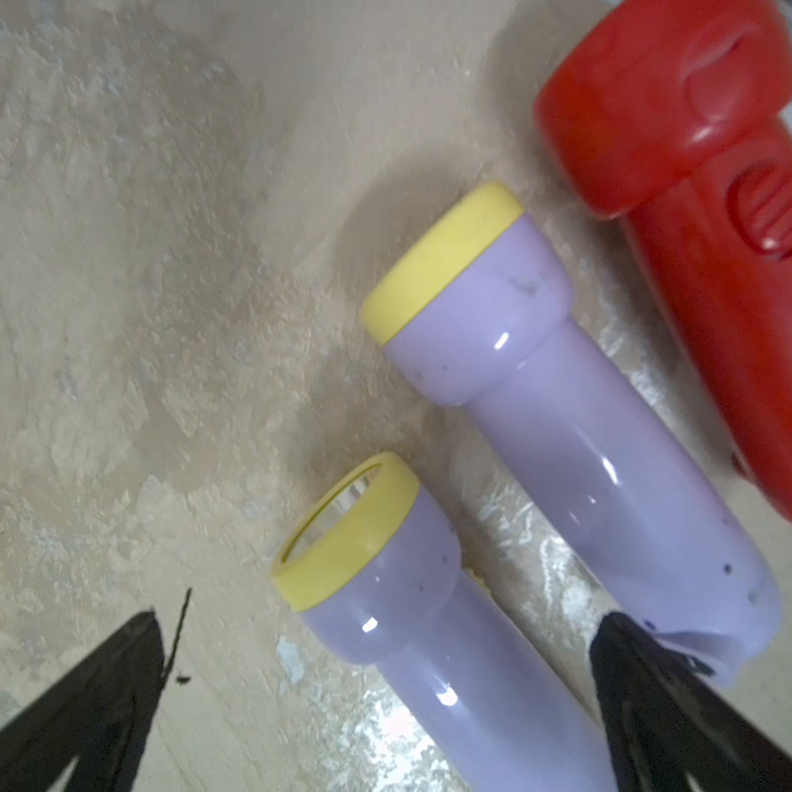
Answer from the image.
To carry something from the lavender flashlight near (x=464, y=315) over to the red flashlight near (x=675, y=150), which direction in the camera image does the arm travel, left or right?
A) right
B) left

A

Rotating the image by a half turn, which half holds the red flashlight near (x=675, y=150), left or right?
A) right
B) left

B

